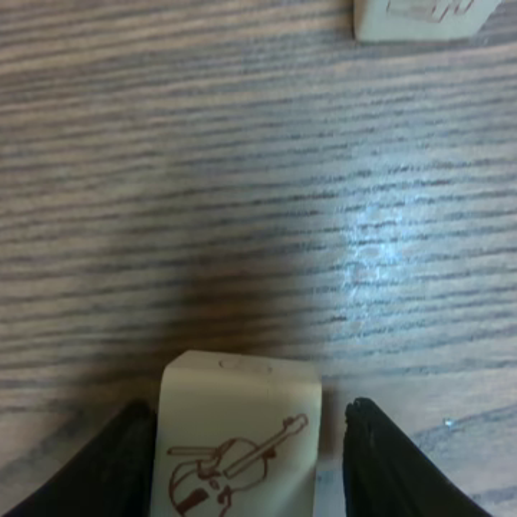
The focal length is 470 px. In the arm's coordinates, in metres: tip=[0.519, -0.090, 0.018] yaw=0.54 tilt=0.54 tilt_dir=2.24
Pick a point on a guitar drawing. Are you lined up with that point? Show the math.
Guitar drawing: at (230, 468)
Going straight down, the gripper lands at: (238, 424)
Gap right in the image ≈ -0.001 m
Gap up in the image ≈ -0.005 m
Image right, in the arm's axes = (cos(yaw), sin(yaw)) = (cos(0.54), sin(0.54)) = (0.858, 0.514)
Image up, in the arm's axes = (-sin(yaw), cos(yaw)) = (-0.514, 0.858)
Move = gap right * image right + gap up * image up = -0.001 * (0.858, 0.514) + (-0.005) * (-0.514, 0.858) = (0.002, -0.005) m
New position = tip + move = (0.519, -0.090) + (0.002, -0.005) = (0.521, -0.095) m
Length of the move = sqrt(0.002^2 + (-0.005)^2) = 0.005 m
Lined up (within 0.02 m)? 0.005 < 0.02, so yes
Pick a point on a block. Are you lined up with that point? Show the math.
Block: at (239, 401)
Going straight down, the gripper lands at: (238, 424)
Gap right in the image ≈ 0.001 m
Gap up in the image ≈ 0.007 m
Image right, in the arm's axes = (cos(yaw), sin(yaw)) = (cos(0.54), sin(0.54)) = (0.858, 0.514)
Image up, in the arm's axes = (-sin(yaw), cos(yaw)) = (-0.514, 0.858)
Move = gap right * image right + gap up * image up = 0.001 * (0.858, 0.514) + 0.007 * (-0.514, 0.858) = (-0.003, 0.007) m
New position = tip + move = (0.519, -0.090) + (-0.003, 0.007) = (0.516, -0.083) m
Length of the move = sqrt((-0.003)^2 + 0.007^2) = 0.008 m
Lined up (within 0.02 m)? 0.008 < 0.02, so yes
